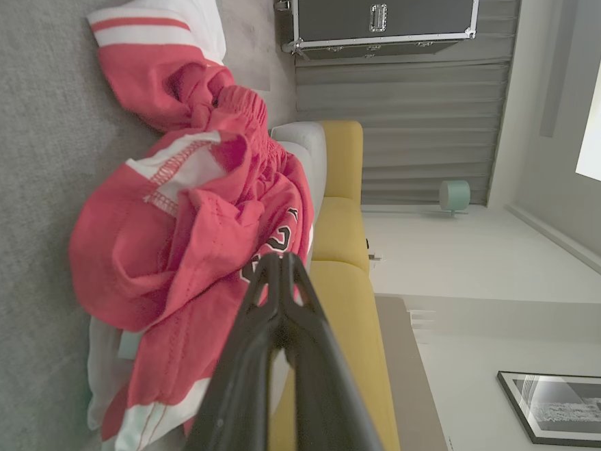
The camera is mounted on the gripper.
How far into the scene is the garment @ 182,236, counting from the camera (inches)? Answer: 5.0 in
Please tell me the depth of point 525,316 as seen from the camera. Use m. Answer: 1.984 m
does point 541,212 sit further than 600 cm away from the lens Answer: no
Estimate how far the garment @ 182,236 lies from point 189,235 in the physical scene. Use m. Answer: 0.003 m
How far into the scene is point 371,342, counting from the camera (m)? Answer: 1.215 m
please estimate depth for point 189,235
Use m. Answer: 0.127 m
